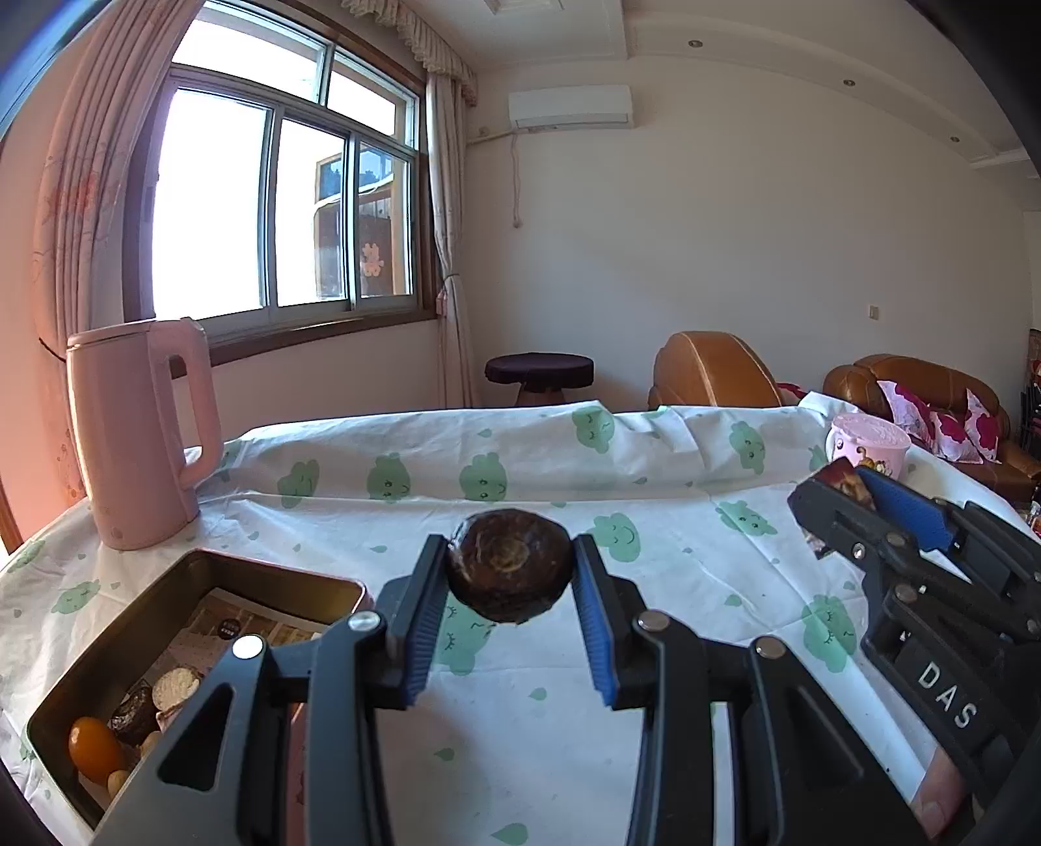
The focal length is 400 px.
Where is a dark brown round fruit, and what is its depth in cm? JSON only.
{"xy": [511, 562], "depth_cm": 10.5}
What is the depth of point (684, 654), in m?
0.066
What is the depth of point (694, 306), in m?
2.175
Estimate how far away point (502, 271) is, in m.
2.407
